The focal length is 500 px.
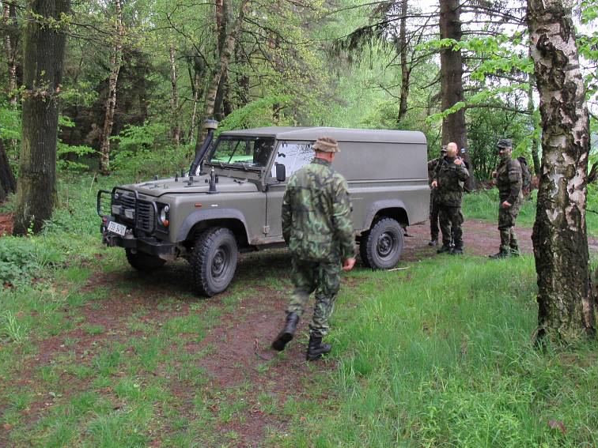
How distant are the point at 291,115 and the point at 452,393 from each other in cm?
1567

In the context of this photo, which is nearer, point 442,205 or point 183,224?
point 183,224

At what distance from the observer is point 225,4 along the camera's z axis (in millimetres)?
13412

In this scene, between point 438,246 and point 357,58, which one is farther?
point 357,58

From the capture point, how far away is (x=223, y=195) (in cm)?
598

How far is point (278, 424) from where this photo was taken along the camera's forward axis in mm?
3367

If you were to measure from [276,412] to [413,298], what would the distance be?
2.42 m

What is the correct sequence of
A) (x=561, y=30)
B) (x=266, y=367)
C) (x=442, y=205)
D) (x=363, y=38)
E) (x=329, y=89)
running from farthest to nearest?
(x=329, y=89) > (x=363, y=38) > (x=442, y=205) > (x=266, y=367) > (x=561, y=30)

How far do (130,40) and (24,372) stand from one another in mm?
7509

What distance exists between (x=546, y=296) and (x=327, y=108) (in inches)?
653

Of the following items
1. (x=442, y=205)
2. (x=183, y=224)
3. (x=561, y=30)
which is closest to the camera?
(x=561, y=30)

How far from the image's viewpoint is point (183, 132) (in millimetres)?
20571

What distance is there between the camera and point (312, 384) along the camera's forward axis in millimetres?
3934

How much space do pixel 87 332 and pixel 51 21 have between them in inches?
222

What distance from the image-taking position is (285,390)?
12.6ft

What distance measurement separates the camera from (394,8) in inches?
631

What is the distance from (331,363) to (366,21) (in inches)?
853

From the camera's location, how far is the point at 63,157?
1888 cm

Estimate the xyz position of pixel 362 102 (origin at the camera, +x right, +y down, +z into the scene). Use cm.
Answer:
(323, -619, 2527)

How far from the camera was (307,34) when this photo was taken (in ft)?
57.6

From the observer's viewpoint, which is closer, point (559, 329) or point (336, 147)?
point (559, 329)

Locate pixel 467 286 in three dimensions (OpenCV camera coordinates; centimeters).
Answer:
(192, 71, 565)

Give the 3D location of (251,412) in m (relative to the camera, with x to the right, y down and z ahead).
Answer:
(-0.34, 1.34, 3.53)
